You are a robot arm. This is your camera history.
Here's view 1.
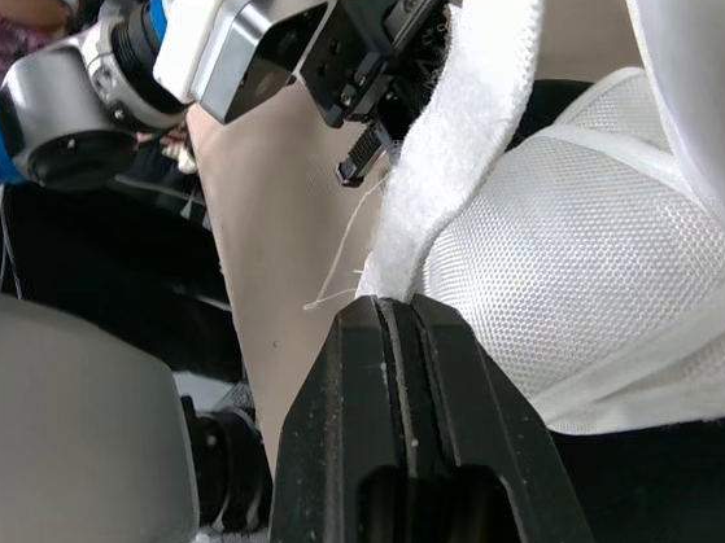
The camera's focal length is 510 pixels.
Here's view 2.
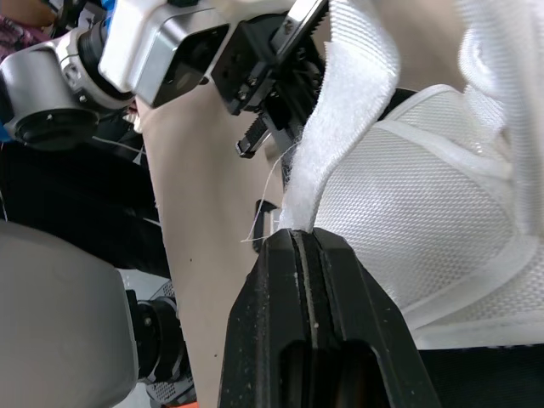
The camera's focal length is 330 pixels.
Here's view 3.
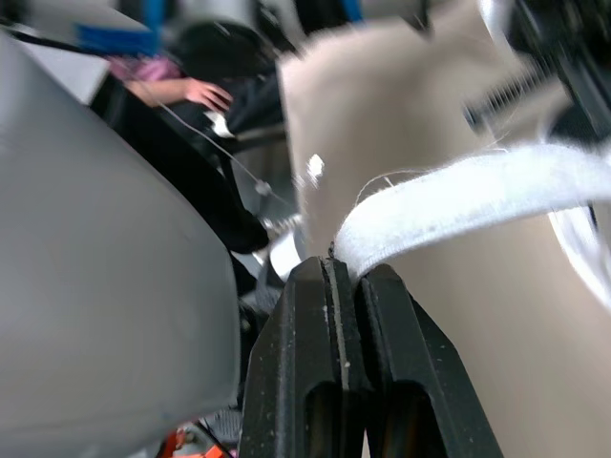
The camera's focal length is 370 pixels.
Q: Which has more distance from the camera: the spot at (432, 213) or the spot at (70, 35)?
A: spot at (70, 35)
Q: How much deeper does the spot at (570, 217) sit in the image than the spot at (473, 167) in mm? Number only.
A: 86
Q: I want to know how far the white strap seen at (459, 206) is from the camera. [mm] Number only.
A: 76
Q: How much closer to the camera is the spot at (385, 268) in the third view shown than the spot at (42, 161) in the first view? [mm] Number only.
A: 190
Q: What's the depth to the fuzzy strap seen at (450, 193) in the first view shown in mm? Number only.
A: 81
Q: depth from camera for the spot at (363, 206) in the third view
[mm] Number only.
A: 85
